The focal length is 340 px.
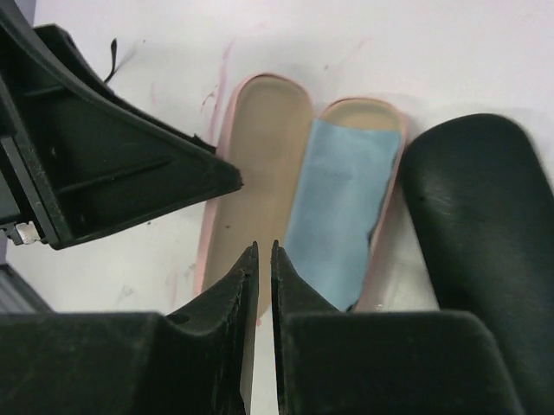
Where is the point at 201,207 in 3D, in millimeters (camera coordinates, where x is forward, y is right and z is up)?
(298, -68, 2)

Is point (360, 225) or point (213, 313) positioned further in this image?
point (360, 225)

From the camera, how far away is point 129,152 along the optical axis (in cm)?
15.2

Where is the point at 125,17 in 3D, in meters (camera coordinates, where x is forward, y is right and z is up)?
(0.356, -0.162, 0.203)

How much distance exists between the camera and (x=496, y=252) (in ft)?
0.482

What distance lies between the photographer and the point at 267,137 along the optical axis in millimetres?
209

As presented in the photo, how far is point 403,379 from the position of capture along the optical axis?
0.030m

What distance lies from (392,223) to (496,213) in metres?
0.066

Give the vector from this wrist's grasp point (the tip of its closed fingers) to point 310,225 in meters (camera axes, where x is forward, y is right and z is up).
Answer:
(0.059, 0.025, 0.010)

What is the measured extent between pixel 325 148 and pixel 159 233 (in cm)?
19.8

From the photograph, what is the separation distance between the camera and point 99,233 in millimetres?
149

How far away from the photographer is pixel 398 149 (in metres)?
0.185

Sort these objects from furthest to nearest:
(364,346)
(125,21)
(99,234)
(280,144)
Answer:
(125,21), (280,144), (99,234), (364,346)

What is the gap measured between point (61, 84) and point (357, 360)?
0.156m

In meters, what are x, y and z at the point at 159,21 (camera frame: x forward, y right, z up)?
(0.325, -0.116, 0.182)

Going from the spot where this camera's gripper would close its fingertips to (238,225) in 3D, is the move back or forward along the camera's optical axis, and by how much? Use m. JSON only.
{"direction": "forward", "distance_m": 0.061}

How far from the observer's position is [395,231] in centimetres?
20.6

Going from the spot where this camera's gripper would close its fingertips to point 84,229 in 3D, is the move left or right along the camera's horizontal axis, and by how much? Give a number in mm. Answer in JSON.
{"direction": "left", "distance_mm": 79}

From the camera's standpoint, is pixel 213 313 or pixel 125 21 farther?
pixel 125 21

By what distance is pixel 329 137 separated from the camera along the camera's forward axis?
0.204 meters

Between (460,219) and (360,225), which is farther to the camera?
(360,225)

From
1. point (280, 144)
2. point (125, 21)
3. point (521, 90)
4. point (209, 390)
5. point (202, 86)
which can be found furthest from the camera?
point (125, 21)

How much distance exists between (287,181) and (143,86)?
0.212 metres

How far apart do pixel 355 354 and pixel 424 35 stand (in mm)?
215

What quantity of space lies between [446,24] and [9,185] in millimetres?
230

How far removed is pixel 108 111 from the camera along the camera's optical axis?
143 mm

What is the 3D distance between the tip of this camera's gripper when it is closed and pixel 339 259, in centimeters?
6.4
